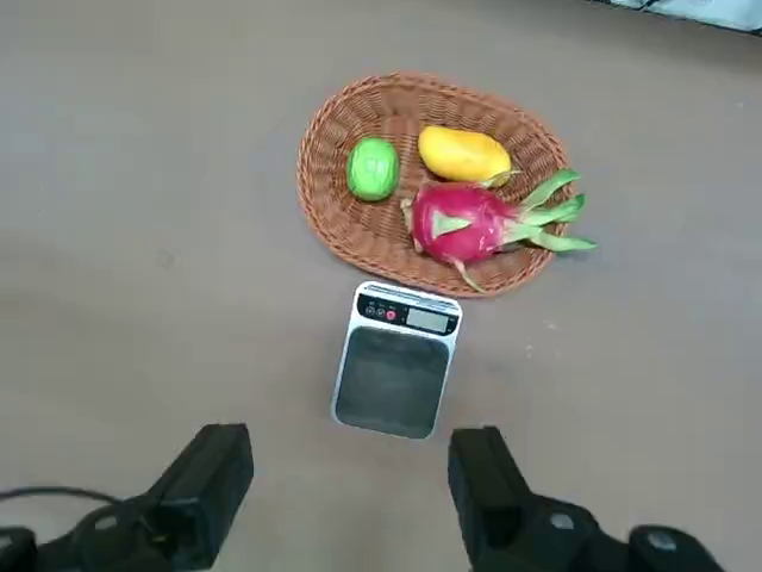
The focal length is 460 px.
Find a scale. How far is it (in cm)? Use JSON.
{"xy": [398, 352], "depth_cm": 62.9}
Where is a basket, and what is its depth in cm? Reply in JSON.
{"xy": [393, 106], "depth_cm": 58.9}
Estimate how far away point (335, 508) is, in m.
0.677
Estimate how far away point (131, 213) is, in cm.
64.0
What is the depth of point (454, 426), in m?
0.662
